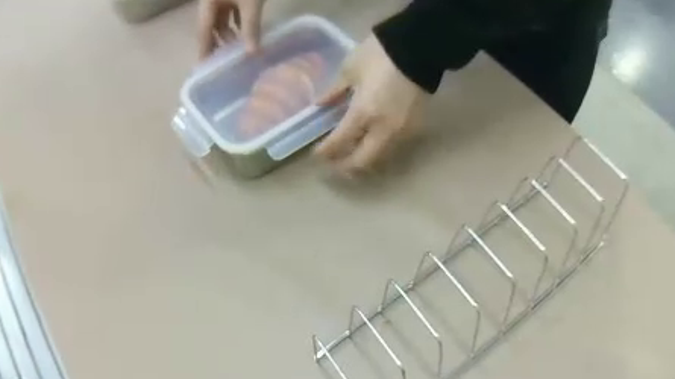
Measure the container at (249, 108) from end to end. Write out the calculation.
True size ~ 22.4 cm
Edges: (186, 148), (352, 41)
Apparent size = sqrt((352 - 186)**2 + (148 - 41)**2) = 197 px
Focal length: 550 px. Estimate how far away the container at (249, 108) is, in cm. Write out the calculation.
Distance from the camera = focal length * true size / apparent size = 550 * 22.4 / 197 = 62.5 cm
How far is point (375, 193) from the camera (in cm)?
55.7
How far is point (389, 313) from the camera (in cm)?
50.0
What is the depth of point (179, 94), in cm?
64.9
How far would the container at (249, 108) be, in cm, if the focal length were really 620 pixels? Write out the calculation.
Distance from the camera = focal length * true size / apparent size = 620 * 22.4 / 197 = 70.5 cm
